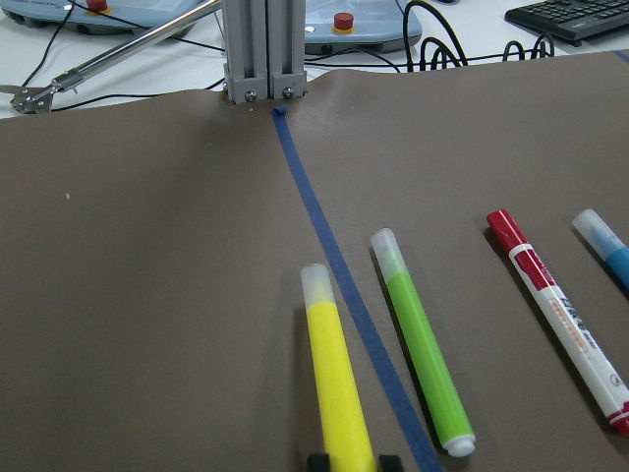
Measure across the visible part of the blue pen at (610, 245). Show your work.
Real size ~ 1.6 cm
Edge pixels: (599, 255), (618, 239)
Apparent size = sqrt((618 - 599)**2 + (255 - 239)**2) = 25 px
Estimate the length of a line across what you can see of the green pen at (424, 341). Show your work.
Real size ~ 1.5 cm
Edge pixels: (408, 348), (434, 338)
Apparent size = sqrt((434 - 408)**2 + (348 - 338)**2) = 28 px
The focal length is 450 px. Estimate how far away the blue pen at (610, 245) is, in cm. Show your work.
Depth = focal length * real size / apparent size = 450 * 1.6 / 25 = 28.8 cm
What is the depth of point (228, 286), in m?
0.267
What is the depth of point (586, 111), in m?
0.418
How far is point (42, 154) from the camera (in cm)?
34.3
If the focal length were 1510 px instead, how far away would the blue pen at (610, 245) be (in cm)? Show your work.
Depth = focal length * real size / apparent size = 1510 * 1.6 / 25 = 96.6 cm
